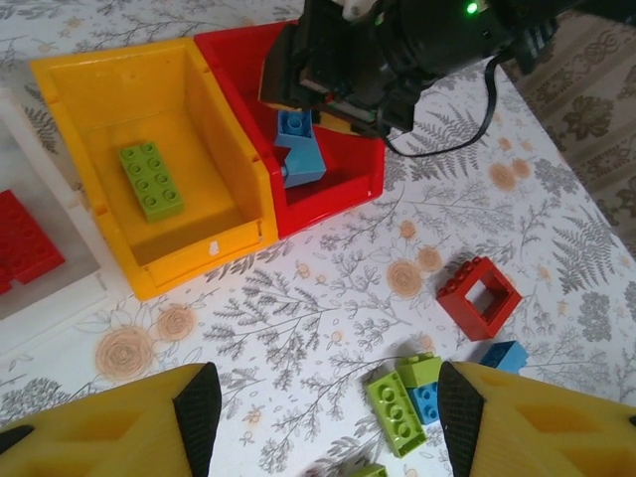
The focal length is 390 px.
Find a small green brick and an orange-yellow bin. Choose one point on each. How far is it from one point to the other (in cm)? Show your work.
Small green brick: at (418, 370), depth ≈ 33.3 cm
Orange-yellow bin: at (113, 99), depth ≈ 32.2 cm
Gap in the image plane ≈ 34.6 cm
Depth gap = 33.3 - 32.2 = 1.1 cm
Distance = sqrt(gap in the image plane^2 + depth gap^2) = sqrt(34.6^2 + 1.1^2) = 34.6 cm
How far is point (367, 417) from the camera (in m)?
0.336
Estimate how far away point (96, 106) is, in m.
0.319
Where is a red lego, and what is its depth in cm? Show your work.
Location: (480, 327)
Edge pixels: (456, 273), (502, 324)
Span in pixels = sqrt((502 - 456)^2 + (324 - 273)^2) = 69 px
Actual span ≈ 6.6 cm
Depth = focal length * actual span / span in pixels = 390 * 6.6 / 69 = 37.3 cm
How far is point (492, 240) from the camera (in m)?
0.455
